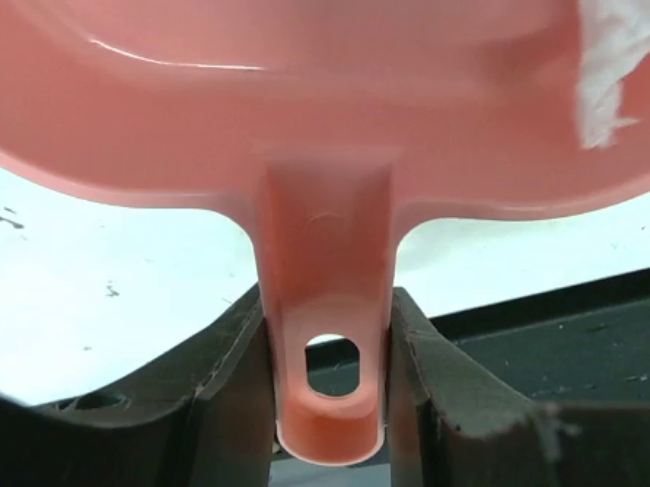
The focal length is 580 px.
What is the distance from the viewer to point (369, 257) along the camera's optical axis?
11.4 cm

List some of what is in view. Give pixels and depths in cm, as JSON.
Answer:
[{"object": "pink dustpan", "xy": [327, 48], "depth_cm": 11.8}]

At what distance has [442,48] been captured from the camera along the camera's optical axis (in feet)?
0.380

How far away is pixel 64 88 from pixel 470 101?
0.264ft

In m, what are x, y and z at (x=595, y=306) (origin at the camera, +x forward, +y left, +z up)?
(0.201, -0.097, -0.023)

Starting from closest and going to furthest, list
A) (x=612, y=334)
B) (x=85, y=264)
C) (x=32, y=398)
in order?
(x=85, y=264), (x=612, y=334), (x=32, y=398)

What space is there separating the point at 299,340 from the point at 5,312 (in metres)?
0.139

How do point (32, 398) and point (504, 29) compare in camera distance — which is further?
point (32, 398)

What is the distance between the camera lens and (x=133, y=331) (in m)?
0.220

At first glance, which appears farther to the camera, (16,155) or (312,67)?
(312,67)

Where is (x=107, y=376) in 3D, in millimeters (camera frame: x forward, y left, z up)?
(257, 96, -58)

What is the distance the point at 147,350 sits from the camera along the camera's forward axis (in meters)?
0.234

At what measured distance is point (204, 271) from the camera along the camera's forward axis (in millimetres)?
185

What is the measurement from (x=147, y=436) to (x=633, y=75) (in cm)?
9.8

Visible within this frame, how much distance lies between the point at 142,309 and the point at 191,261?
0.129ft

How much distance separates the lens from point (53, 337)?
227 mm

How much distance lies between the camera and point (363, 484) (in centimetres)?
39.3

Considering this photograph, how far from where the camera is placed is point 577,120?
105 mm
